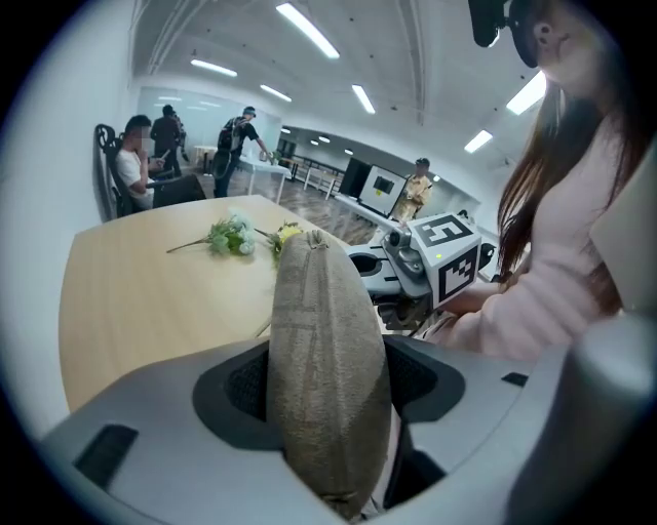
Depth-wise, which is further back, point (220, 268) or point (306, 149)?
Probably point (306, 149).

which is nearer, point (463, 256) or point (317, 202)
It's point (463, 256).

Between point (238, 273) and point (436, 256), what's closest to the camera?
Should be point (436, 256).

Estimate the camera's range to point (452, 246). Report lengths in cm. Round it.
Around 13cm.

